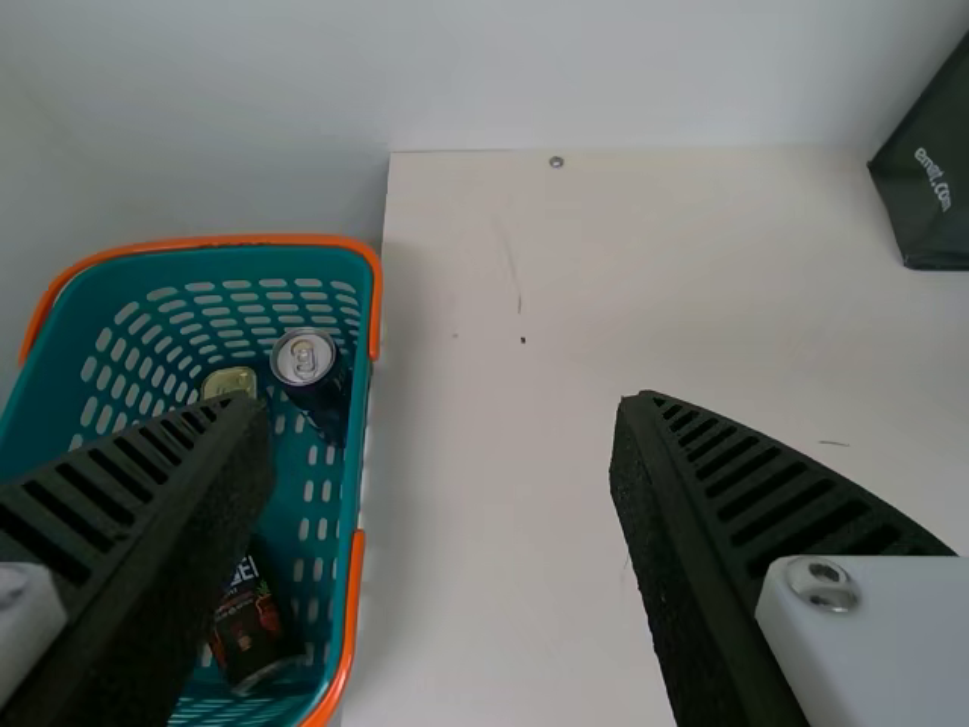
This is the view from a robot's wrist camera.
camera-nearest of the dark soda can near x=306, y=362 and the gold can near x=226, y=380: dark soda can
